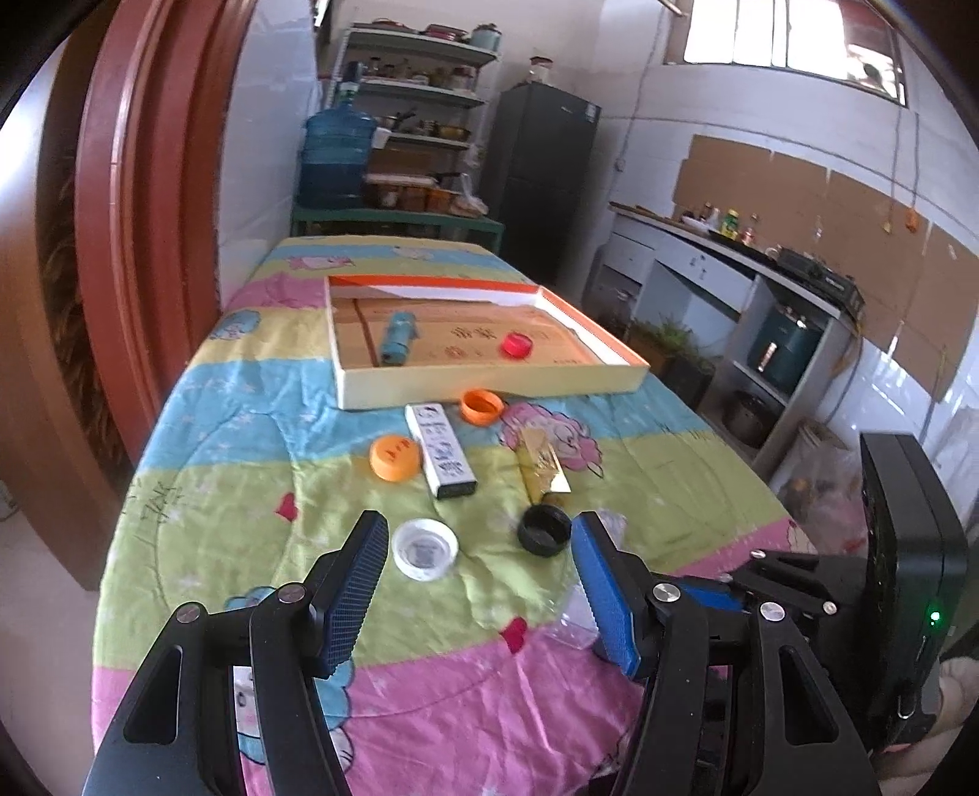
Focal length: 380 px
Input: If y counts upward from the bottom of the image, does max(y of the red bottle cap at (514,346), y of the gold lighter) equal the y of the red bottle cap at (514,346)?
Output: yes
Input: If the red bottle cap at (514,346) were perfectly sharp in this shot, would any blur on the gold lighter come from it being behind the focus or in front of the focus?
Output: in front of the focus
Input: Does the white cap at (426,545) miss out on being the more distant of it and the red bottle cap at (514,346) from the lens?
Output: yes
